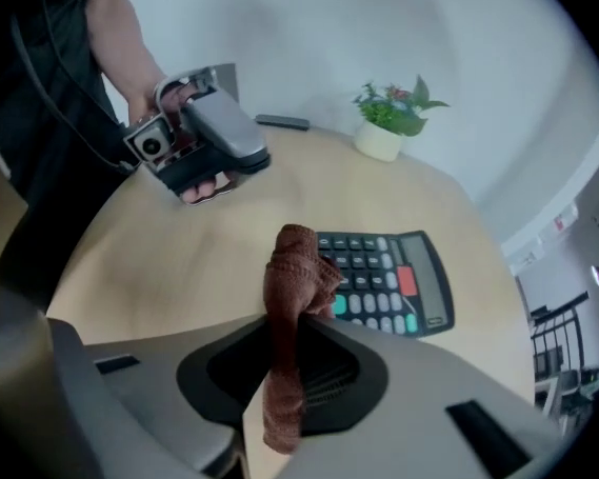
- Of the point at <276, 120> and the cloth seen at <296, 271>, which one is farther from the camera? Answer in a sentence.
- Comparing the cloth seen at <296, 271> with the point at <276, 120>, the object at greater depth is the point at <276, 120>.
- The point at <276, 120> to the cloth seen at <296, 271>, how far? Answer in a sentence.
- Taking depth into account, the point at <276, 120> and the cloth seen at <296, 271> are 17 inches apart.
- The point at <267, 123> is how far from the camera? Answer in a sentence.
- The distance from the camera to the point at <267, 123> is 14 inches.
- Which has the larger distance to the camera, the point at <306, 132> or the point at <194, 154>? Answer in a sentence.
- Comparing the point at <306, 132> with the point at <194, 154>, the object at greater depth is the point at <306, 132>.
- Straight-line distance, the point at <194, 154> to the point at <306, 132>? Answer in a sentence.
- Measured point to point, the point at <194, 154> and the point at <306, 132> are 14 inches apart.
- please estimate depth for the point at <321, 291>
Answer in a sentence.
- The camera is separated from the point at <321, 291> by 4 inches.
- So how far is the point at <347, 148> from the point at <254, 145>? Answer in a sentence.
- Going straight from the point at <347, 148> to the point at <254, 145> covers 14 inches.
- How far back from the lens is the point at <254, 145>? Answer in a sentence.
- Looking through the camera, the point at <254, 145> is about 3 inches away.
